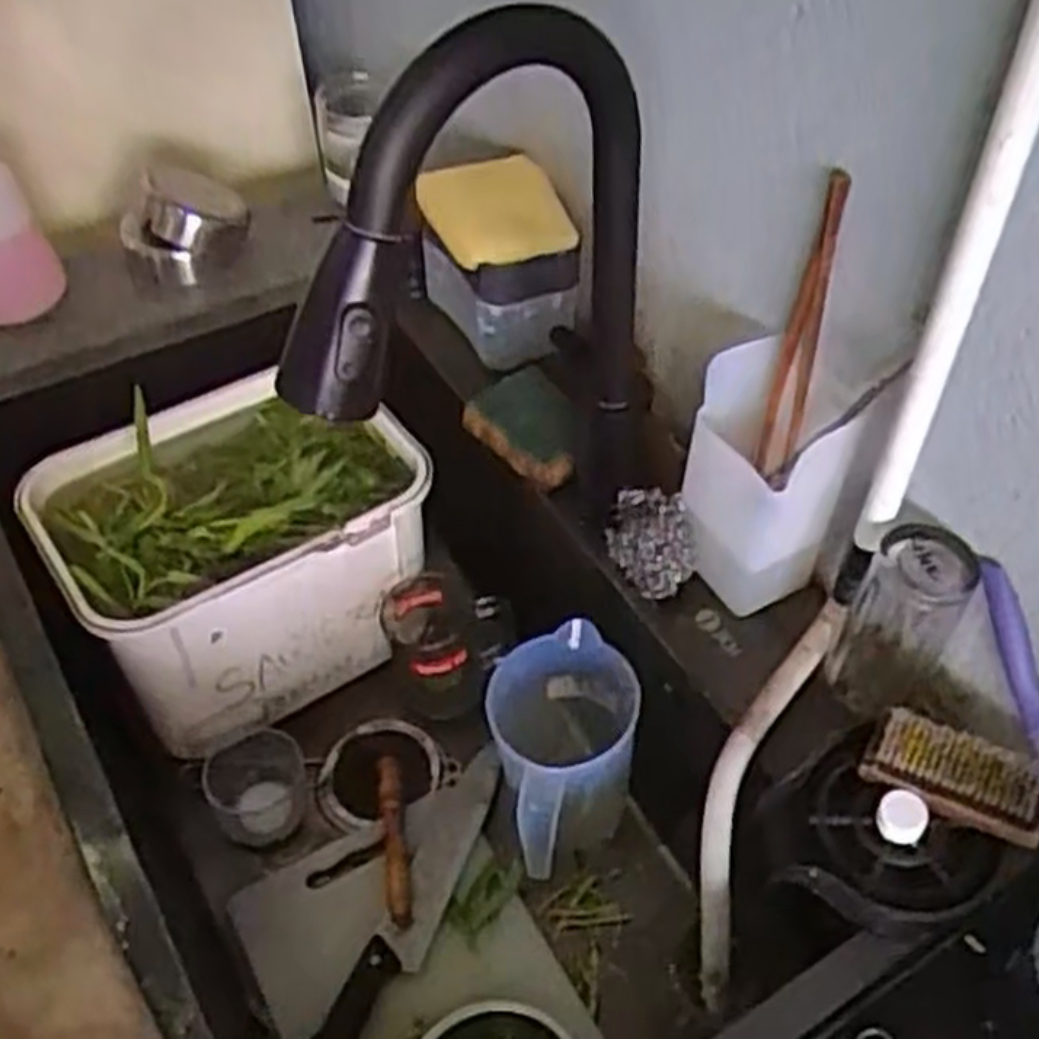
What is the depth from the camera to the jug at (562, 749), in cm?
83.7
